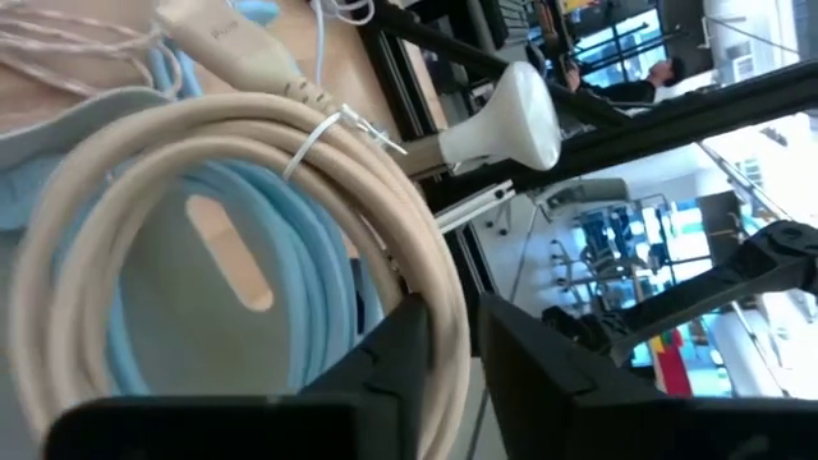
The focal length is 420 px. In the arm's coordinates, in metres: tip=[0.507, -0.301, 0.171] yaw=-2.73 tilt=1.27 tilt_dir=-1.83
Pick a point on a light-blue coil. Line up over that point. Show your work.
Light-blue coil: at (299, 268)
Going straight down, the gripper lands at: (315, 327)
Offset right in the image ≈ -0.008 m
Offset up in the image ≈ 0.017 m
Image right, in the arm's axes = (cos(yaw), sin(yaw)) = (cos(-2.73), sin(-2.73)) = (-0.916, -0.400)
Image up, in the arm's axes = (-sin(yaw), cos(yaw)) = (0.400, -0.916)
Move = offset right · image right + offset up · image up = -0.008 · (-0.916, -0.400) + 0.017 · (0.400, -0.916) = (0.014, -0.012) m
New position = tip + move = (0.507, -0.301) + (0.014, -0.012) = (0.521, -0.313) m
Length of the move = √(0.014² + (-0.012)²) = 0.018 m
Lined up before moving (within 0.02 m)? 0.018 < 0.02, so yes
